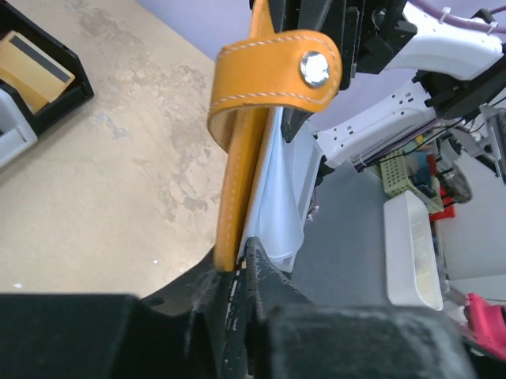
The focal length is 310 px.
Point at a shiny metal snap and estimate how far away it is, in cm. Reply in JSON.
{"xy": [313, 63], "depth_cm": 10.7}
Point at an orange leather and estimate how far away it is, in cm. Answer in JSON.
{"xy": [257, 69], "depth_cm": 11.0}
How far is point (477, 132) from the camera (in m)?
0.79
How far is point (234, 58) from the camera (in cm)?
11.4
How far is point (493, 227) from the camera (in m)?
2.47
